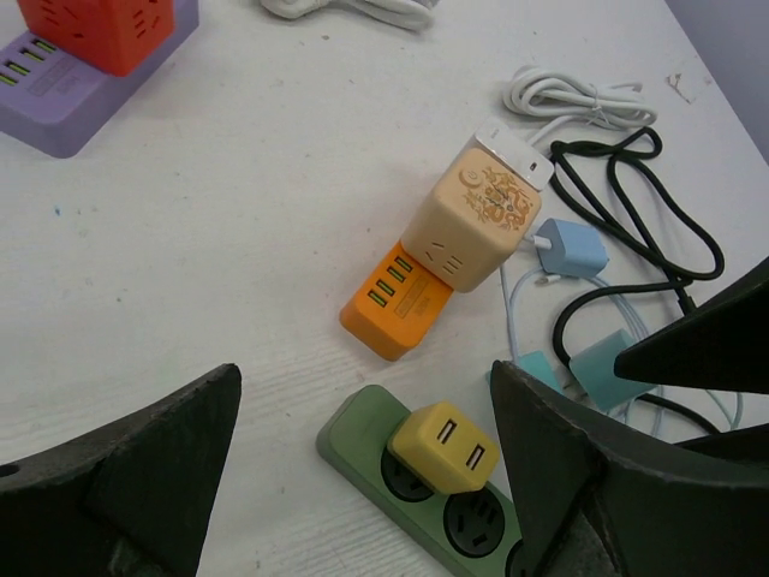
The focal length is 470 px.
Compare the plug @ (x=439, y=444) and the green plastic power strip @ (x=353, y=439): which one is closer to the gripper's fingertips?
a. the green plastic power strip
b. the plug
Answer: b
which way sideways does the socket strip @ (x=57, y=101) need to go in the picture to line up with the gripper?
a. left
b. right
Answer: b
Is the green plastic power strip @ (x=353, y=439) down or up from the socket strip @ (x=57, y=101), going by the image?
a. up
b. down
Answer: b
